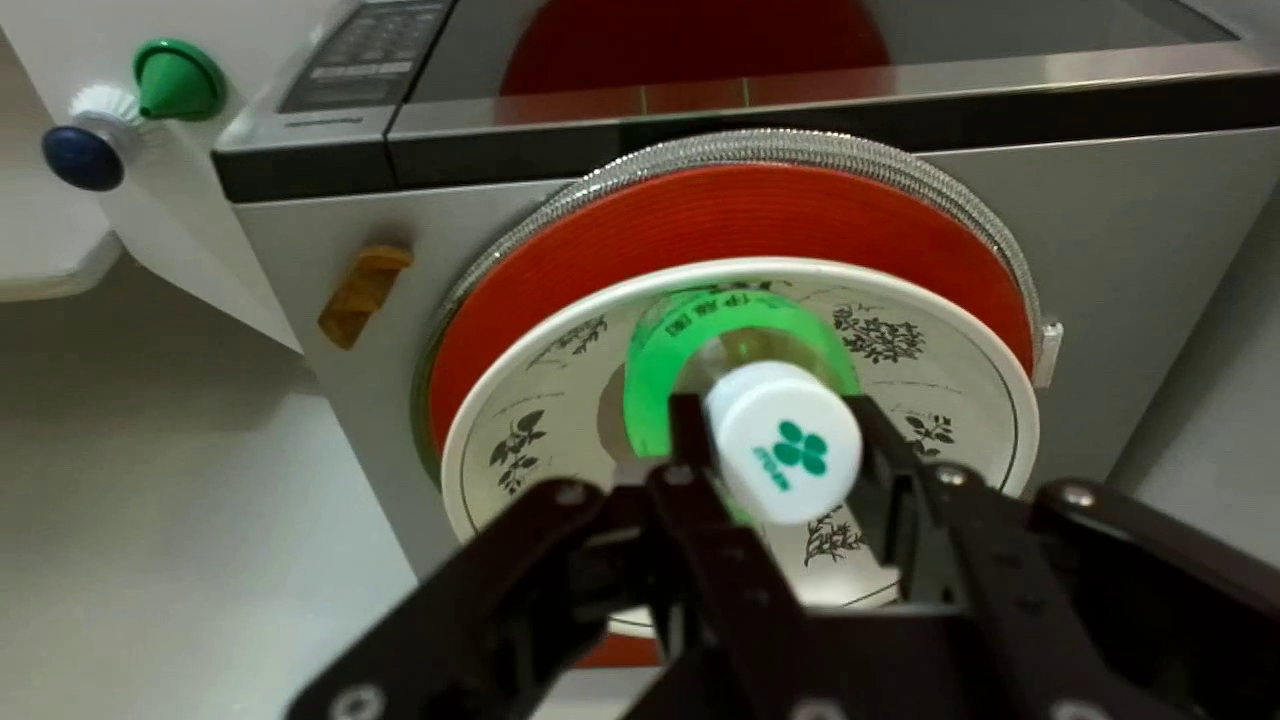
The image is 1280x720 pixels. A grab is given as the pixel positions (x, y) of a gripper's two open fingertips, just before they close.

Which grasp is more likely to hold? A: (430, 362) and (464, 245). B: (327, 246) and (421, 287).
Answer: B

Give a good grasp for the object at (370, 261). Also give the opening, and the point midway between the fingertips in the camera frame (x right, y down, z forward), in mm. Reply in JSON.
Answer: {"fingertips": [[327, 261], [404, 303]], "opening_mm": 45, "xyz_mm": [-150, -43, 400]}

